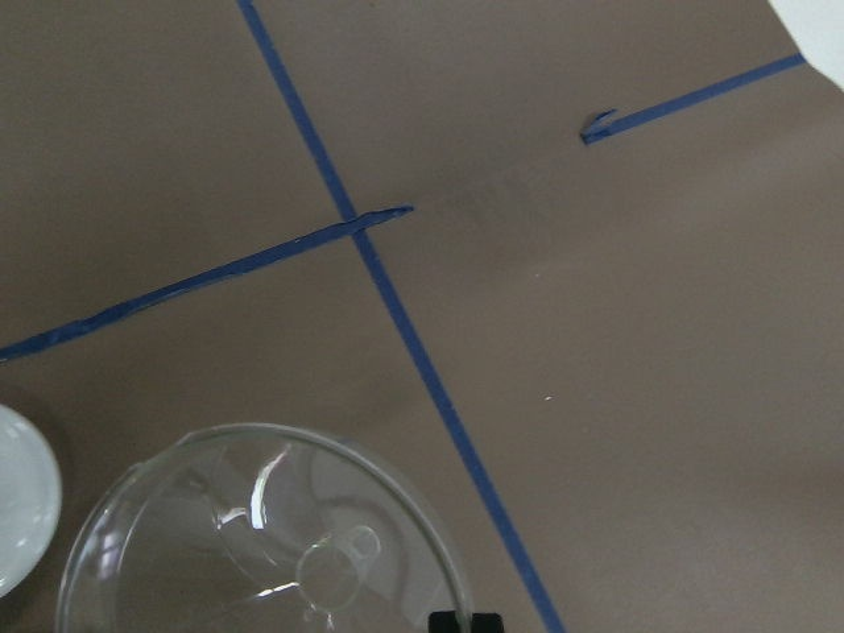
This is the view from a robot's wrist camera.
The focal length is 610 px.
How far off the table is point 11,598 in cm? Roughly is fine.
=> ~0 centimetres.
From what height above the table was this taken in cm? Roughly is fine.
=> ~36 centimetres.
